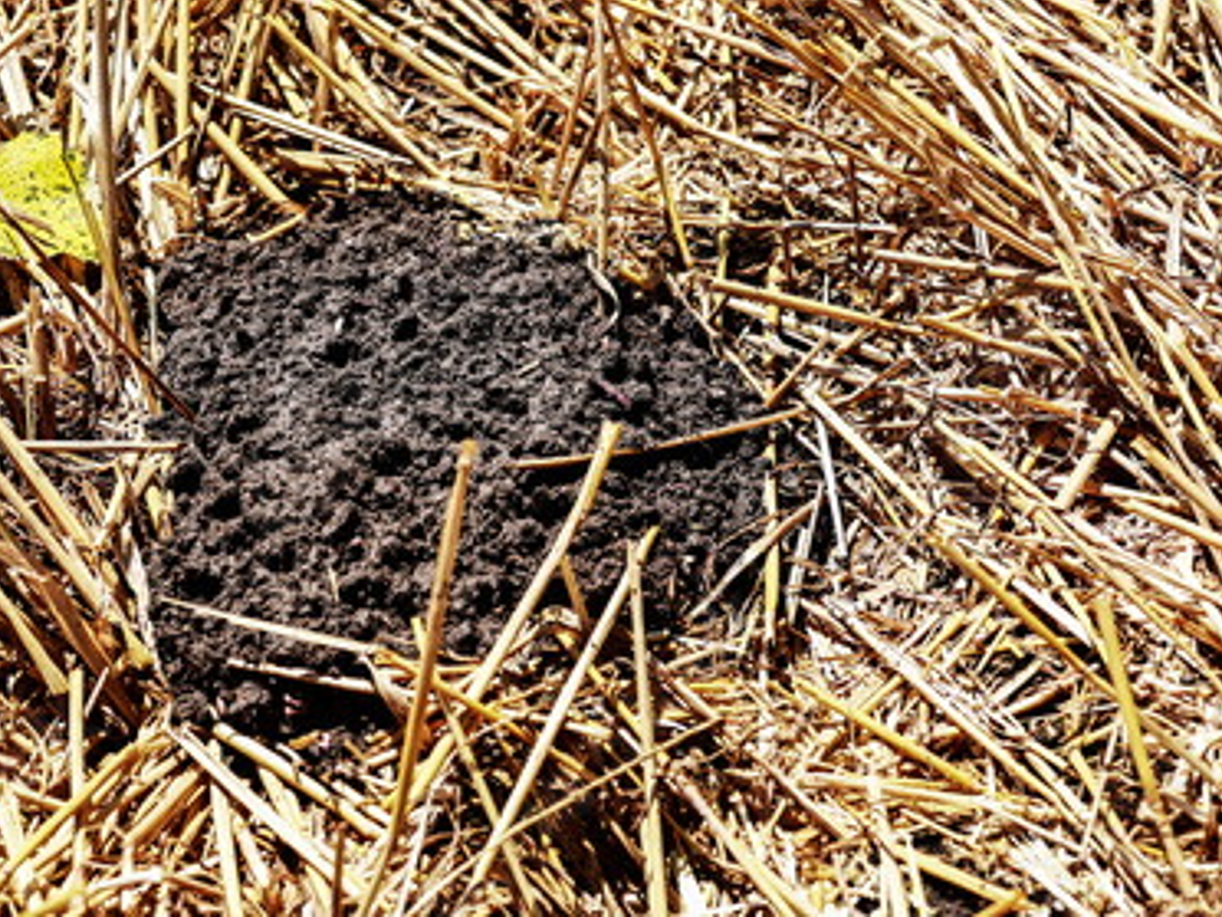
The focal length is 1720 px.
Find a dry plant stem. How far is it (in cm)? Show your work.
Location: (1138, 744)
Edge pixels: (1098, 596), (1187, 895)
Size in the image = √((1187 − 1098)² + (895 − 596)²) = 312 px
Real size ≈ 8.8 cm
Distance = focal length × real size ÷ size in the image = 1720 × 8.8 ÷ 312 = 48.5 cm
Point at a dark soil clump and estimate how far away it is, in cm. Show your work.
Location: (382, 442)
Edge pixels: (172, 488), (737, 382)
Size in the image = √((737 − 172)² + (488 − 382)²) = 575 px
Real size ≈ 18.4 cm
Distance = focal length × real size ÷ size in the image = 1720 × 18.4 ÷ 575 = 55.0 cm
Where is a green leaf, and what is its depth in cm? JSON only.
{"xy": [31, 198], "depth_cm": 58.5}
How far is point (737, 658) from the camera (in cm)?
53.1
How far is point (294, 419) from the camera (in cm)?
55.1
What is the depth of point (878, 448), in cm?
56.2
